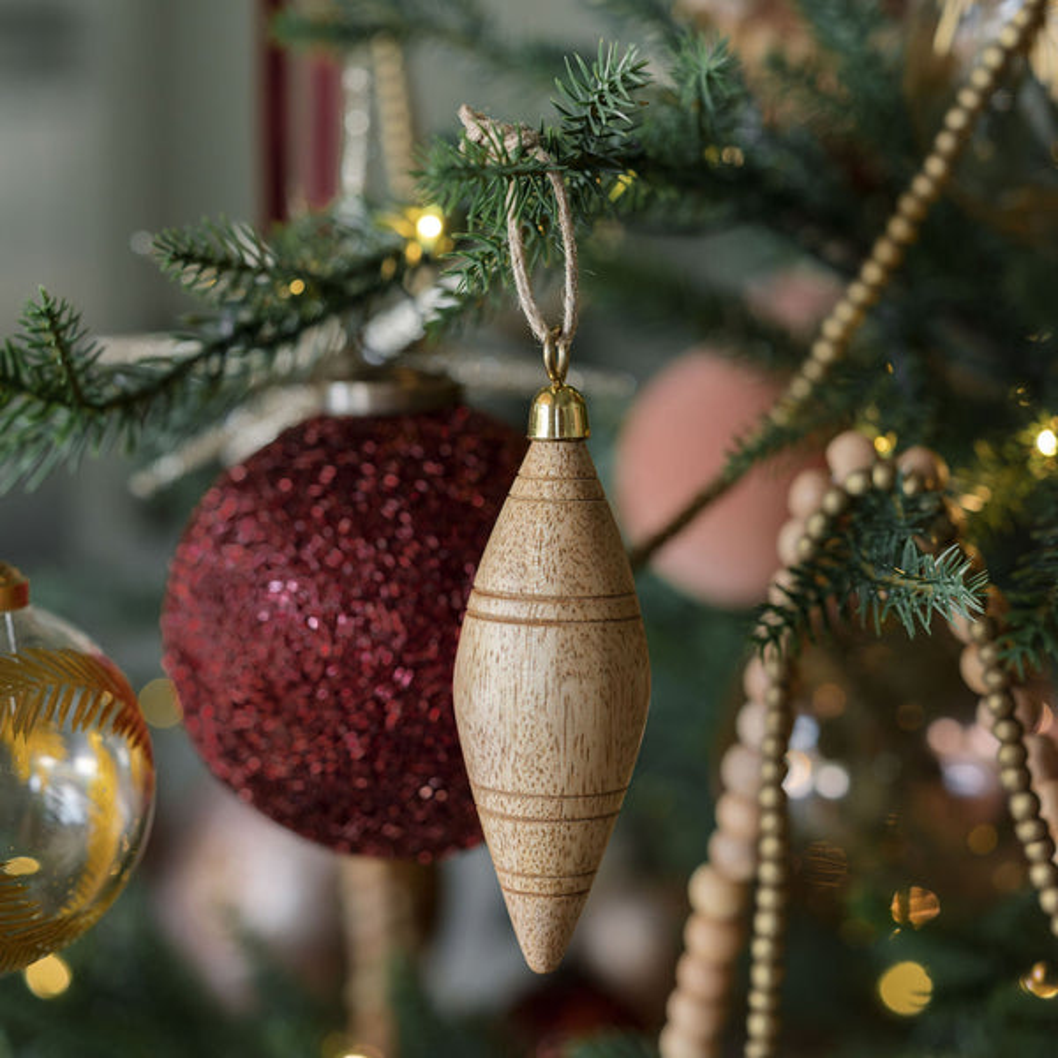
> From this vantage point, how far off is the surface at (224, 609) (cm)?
37.2
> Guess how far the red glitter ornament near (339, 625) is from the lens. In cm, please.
35.9
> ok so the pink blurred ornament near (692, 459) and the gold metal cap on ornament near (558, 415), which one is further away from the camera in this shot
pink blurred ornament
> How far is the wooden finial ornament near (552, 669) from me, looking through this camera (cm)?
31.5
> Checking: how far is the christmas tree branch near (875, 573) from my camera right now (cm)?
36.0
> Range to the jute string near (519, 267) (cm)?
32.2
